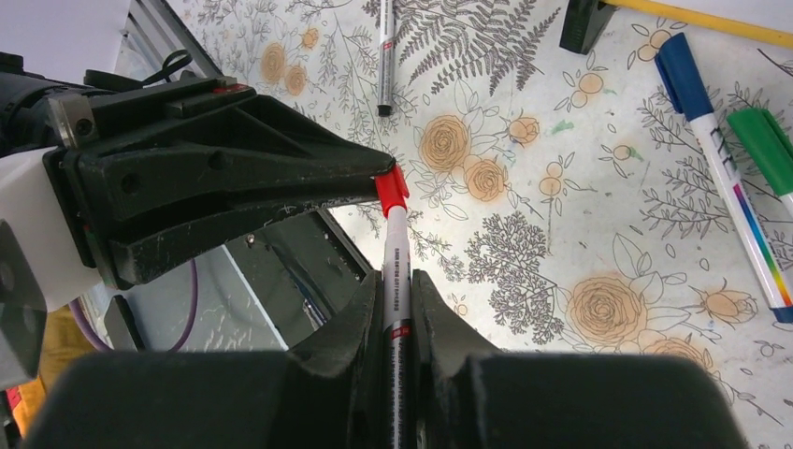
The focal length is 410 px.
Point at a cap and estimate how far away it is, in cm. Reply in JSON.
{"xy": [675, 65], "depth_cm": 19.3}
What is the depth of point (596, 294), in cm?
23.0
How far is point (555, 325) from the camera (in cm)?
24.4
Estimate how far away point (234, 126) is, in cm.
19.3
